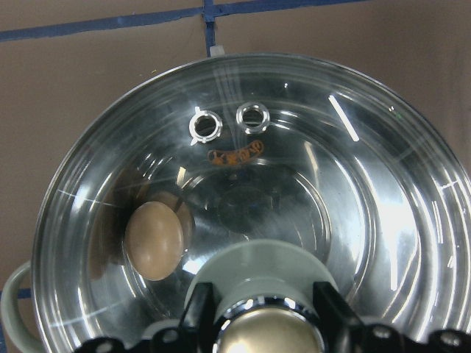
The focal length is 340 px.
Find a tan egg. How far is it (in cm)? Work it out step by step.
Position in the image: (154, 233)
Endpoints: (154, 201), (154, 279)
Span in pixels = 279 - 201 = 78 px
Physical span ~ 5.6 cm
Depth = focal length * physical span / span in pixels = 340 * 5.6 / 78 = 24.4 cm
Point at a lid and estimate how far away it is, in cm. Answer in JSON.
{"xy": [329, 184], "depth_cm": 27.0}
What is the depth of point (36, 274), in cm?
18.6
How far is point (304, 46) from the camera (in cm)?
30.5
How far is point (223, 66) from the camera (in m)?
0.193
